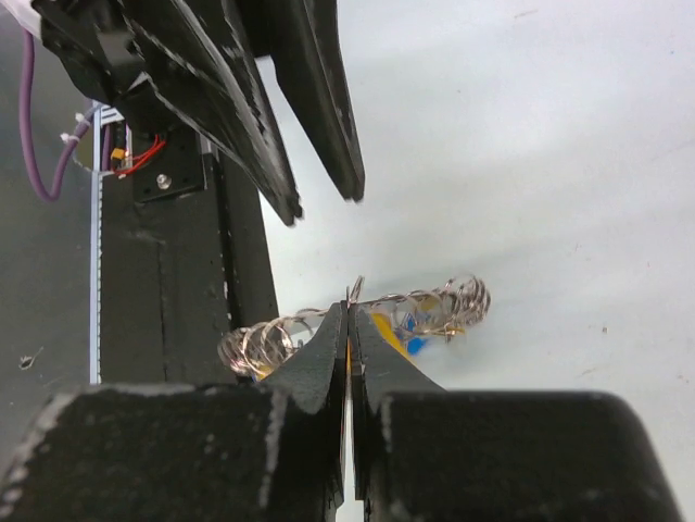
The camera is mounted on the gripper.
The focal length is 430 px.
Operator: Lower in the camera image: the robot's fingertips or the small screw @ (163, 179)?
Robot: The robot's fingertips
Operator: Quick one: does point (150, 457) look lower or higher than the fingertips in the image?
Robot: Lower
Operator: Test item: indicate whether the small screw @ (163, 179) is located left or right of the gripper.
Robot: Left
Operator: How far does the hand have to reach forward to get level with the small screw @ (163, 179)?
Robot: 245 millimeters
